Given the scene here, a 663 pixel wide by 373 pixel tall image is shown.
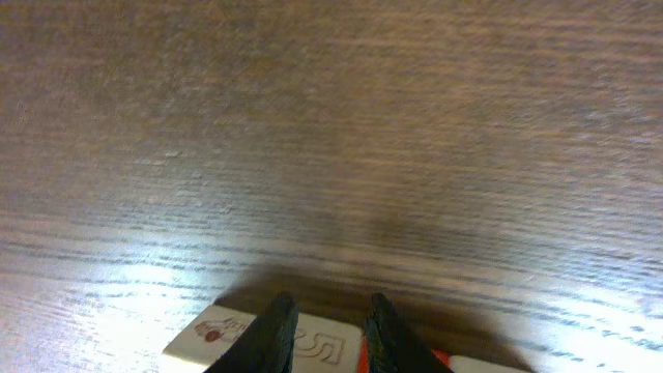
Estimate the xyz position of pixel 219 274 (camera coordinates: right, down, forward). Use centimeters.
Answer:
(-4.2, 3.4, 13.0)

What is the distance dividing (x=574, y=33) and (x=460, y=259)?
0.236 feet

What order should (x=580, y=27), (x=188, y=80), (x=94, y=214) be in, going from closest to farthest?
(x=580, y=27) < (x=188, y=80) < (x=94, y=214)

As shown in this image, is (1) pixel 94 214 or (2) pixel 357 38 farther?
(1) pixel 94 214

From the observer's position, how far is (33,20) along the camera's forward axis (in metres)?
0.125

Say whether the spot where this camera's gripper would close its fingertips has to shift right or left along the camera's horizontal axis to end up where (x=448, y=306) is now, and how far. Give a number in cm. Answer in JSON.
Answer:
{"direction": "right", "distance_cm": 4.0}

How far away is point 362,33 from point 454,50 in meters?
0.028

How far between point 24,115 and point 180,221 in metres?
0.079

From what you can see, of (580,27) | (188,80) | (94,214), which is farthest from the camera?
(94,214)

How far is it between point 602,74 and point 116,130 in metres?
0.160

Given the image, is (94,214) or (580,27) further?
(94,214)

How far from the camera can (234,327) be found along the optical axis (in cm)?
11.6

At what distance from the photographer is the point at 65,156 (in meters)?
0.135

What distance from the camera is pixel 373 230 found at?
0.113 metres

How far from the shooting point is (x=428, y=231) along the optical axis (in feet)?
0.358

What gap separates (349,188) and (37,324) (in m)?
0.164

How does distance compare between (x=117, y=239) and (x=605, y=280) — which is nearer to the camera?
(x=605, y=280)

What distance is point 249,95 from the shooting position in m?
0.113

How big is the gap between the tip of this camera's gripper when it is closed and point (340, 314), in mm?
30

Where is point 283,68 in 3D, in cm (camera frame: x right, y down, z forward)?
(-1.5, -3.8, 10.9)

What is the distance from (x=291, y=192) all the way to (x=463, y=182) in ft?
0.184

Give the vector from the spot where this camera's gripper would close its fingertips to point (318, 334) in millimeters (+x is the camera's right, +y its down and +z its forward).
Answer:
(-3, 16, 20)

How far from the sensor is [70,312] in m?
0.150

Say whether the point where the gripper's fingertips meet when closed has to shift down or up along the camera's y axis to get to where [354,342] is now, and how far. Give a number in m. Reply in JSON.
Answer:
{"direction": "down", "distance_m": 0.018}

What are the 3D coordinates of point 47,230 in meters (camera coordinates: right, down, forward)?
(-0.122, 0.020, 0.144)

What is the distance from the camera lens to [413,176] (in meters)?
0.107

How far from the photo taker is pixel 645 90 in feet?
0.294
